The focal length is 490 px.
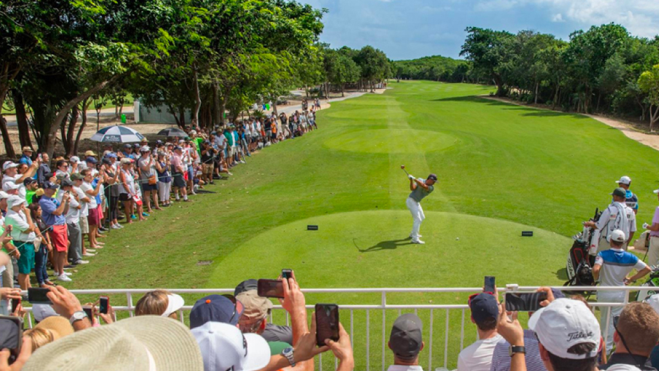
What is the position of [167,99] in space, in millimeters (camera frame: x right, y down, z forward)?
(-10039, -5329, 30594)

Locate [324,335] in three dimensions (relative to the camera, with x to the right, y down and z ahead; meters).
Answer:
(-0.03, 1.04, 3.42)

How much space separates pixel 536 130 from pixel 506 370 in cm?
3296

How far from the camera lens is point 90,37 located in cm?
1659

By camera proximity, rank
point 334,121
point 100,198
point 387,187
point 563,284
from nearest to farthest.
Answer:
point 563,284 → point 100,198 → point 387,187 → point 334,121

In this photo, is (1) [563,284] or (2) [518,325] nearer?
(2) [518,325]

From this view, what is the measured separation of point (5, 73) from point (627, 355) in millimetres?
19033

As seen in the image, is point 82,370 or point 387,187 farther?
point 387,187

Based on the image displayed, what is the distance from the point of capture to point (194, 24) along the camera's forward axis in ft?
63.7

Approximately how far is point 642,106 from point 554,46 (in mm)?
13481

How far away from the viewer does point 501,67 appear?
65938mm

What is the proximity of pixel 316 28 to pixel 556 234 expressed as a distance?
23.0 meters

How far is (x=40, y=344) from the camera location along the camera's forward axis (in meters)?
3.53

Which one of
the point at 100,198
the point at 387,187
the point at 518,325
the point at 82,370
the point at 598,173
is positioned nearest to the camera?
the point at 82,370

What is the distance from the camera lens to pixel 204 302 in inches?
132

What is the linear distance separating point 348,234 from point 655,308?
281 inches

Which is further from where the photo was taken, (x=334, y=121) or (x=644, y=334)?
(x=334, y=121)

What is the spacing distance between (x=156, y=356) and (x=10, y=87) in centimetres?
1978

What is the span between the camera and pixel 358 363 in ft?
21.1

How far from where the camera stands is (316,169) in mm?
21266

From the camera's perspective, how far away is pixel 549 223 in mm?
12859

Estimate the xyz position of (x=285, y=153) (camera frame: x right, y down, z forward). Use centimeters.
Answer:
(-224, -162, 2503)

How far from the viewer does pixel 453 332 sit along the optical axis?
22.9 ft
